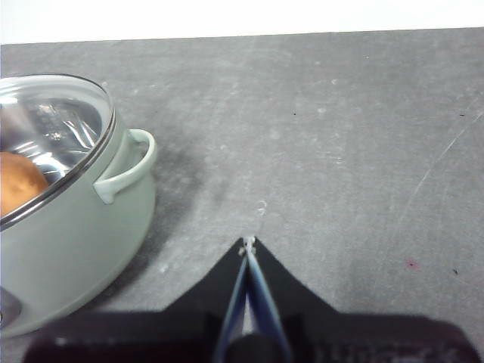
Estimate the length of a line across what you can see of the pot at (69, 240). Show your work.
Actual span ~ 22.8 cm
Edge pixels: (78, 77), (78, 307)
Span in the image = 307 - 77 = 230 px
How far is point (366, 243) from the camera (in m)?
0.344
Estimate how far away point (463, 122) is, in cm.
45.9
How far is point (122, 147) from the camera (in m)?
0.301
